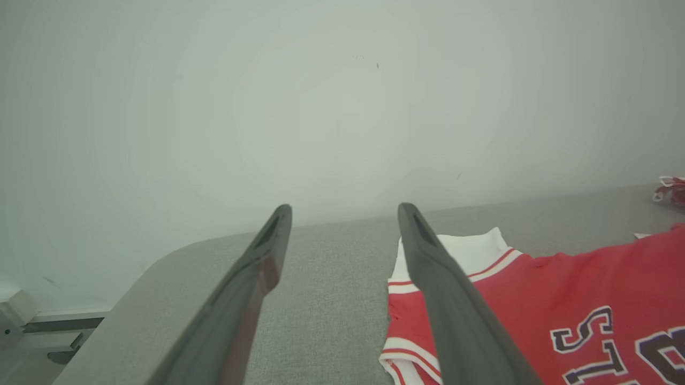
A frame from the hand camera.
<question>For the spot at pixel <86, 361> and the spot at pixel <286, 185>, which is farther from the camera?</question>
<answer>The spot at pixel <286, 185>.</answer>
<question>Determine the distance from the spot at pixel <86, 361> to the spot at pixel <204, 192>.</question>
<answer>36.7 centimetres.</answer>
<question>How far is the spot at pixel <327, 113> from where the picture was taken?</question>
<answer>52.7 centimetres.</answer>
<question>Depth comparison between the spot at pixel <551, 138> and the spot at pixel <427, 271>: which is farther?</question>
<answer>The spot at pixel <551, 138>.</answer>
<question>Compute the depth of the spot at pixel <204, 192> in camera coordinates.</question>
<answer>57.2 centimetres.</answer>
